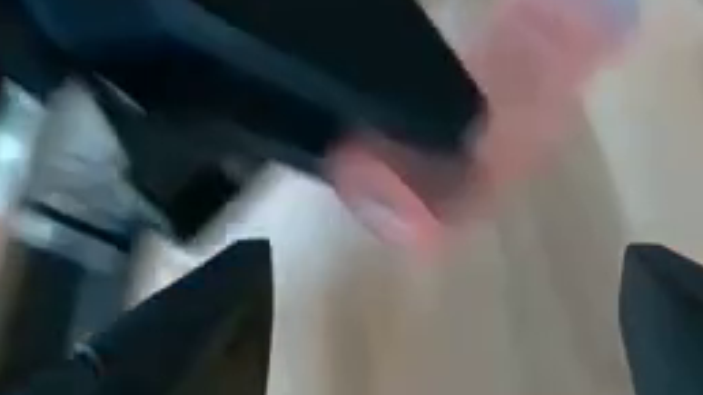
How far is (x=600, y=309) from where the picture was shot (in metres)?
0.29

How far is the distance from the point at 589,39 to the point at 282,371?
0.33m

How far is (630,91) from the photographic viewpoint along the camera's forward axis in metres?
0.32

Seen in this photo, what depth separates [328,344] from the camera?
418 millimetres

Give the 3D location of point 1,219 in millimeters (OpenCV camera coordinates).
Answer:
(-159, 9, 408)

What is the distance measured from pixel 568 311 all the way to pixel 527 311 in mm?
20

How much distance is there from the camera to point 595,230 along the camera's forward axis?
303 millimetres

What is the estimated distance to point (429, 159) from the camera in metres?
0.14

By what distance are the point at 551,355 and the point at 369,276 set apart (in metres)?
0.13

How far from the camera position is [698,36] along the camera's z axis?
29.7 centimetres

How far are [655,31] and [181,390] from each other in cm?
28.7

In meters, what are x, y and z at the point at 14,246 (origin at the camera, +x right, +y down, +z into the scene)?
(-0.152, 0.022, 0.407)

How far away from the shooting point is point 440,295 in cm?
36.1

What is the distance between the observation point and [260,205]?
0.55 meters
